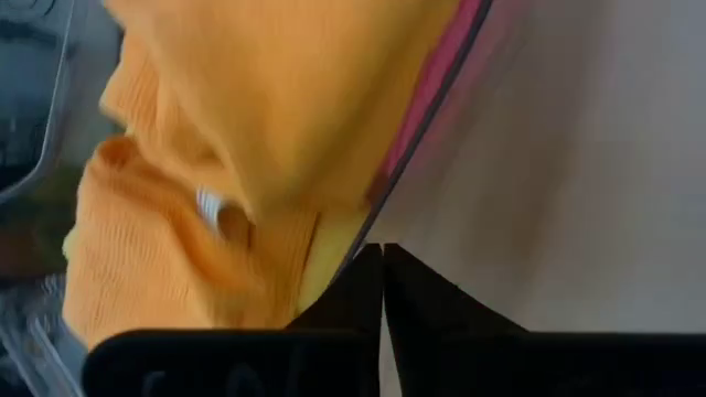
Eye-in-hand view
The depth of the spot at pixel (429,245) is sixteen centimetres.
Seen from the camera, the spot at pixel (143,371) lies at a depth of three centimetres.
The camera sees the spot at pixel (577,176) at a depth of fourteen centimetres.
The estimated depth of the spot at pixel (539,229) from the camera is fourteen centimetres.
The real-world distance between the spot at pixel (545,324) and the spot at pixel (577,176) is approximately six centimetres.
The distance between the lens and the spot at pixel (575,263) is fourteen centimetres.
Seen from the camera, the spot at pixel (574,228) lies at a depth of fourteen centimetres.
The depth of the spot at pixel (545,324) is fourteen centimetres.
